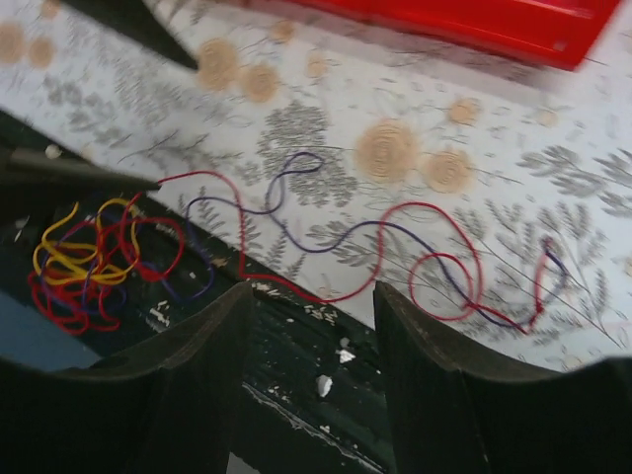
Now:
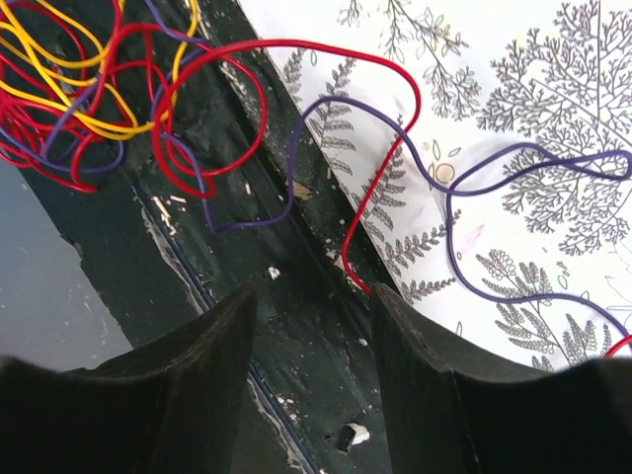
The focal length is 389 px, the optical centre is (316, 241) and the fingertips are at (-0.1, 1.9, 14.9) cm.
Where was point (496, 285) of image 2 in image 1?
[324, 243]
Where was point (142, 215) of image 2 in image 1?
[147, 322]
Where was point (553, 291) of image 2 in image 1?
[350, 228]
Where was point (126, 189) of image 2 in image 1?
[135, 313]
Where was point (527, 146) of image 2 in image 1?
[289, 173]
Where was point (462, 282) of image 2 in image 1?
[309, 252]
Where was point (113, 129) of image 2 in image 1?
[109, 276]
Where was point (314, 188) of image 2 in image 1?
[226, 256]
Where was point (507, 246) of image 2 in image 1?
[314, 221]
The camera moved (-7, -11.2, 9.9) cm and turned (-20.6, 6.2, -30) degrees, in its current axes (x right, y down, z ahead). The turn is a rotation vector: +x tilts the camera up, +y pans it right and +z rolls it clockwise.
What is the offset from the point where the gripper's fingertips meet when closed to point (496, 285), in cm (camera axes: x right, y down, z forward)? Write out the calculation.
Match in image 1: (324, 243)
Lens distortion: small
With the camera's turn undone = (324, 243) rotated by (20.6, -6.2, 30) degrees = (318, 96)
Shift in y = 96 - 285 = -189 px
Pixels from centre = 96 - 241 = -145 px
Depth = (focal length * move down - pixels from centre * move ahead) / shift = (389 * (-11.2) - (-145) * 9.9) / (-189) = (-4356.8 - (-1435.5)) / (-189) = -2921.3 / (-189) = 15.5 cm
Right of the camera = (x - centre x) * depth / focal length = (496 - 316) * 15.5 / 389 = 7.2 cm
Down from the camera = (y - centre y) * depth / focal length = (285 - 241) * 15.5 / 389 = 1.8 cm
Offset = (right, down, depth) - fingertips = (7.2, 1.8, 15.5) - (-0.1, 1.9, 14.9) = (7.3, -0.1, 0.6) cm
Is that point where the fingertips would close? no
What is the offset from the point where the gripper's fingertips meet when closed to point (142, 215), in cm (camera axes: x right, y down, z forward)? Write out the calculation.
Match in image 1: (147, 322)
Lens distortion: small
With the camera's turn undone = (147, 322) rotated by (20.6, -6.2, 30) degrees = (107, 71)
Shift in y = 71 - 215 = -144 px
Pixels from centre = 71 - 241 = -170 px
Depth = (focal length * move down - pixels from centre * move ahead) / shift = (389 * (-11.2) - (-170) * 9.9) / (-144) = (-4356.8 - (-1683)) / (-144) = -2673.8 / (-144) = 18.6 cm
Right of the camera = (x - centre x) * depth / focal length = (142 - 316) * 18.6 / 389 = -8.3 cm
Down from the camera = (y - centre y) * depth / focal length = (215 - 241) * 18.6 / 389 = -1.2 cm
Offset = (right, down, depth) - fingertips = (-8.3, -1.2, 18.6) - (-0.1, 1.9, 14.9) = (-8.2, -3.1, 3.7) cm
Is that point where the fingertips would close? no
